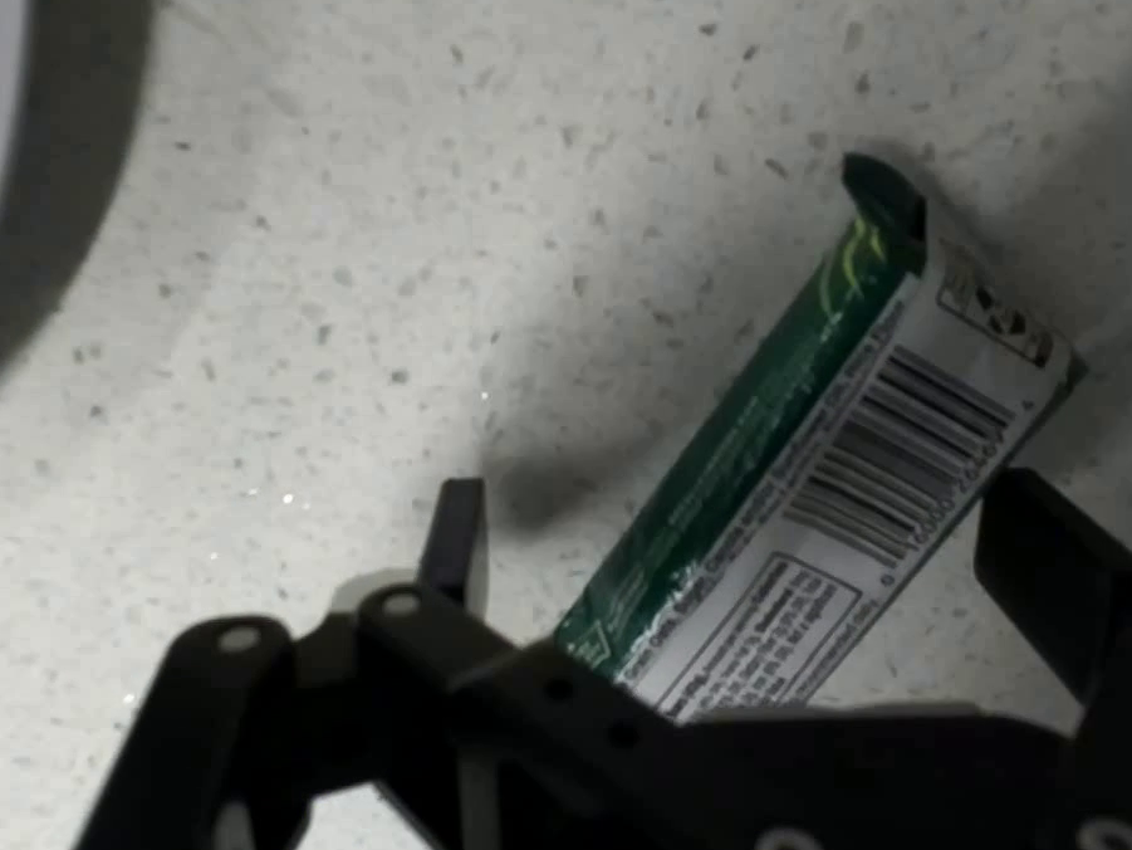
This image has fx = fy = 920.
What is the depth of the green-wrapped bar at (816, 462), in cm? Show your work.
Physical span ≈ 4.3 cm
Endpoints: (718, 402), (944, 541)
Apparent span = √((944 − 718)² + (541 − 402)²) = 265 px
Depth = focal length × physical span / apparent span = 920 × 4.3 / 265 = 14.9 cm
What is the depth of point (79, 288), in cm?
14.3
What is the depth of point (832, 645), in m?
0.158
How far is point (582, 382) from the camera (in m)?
0.158
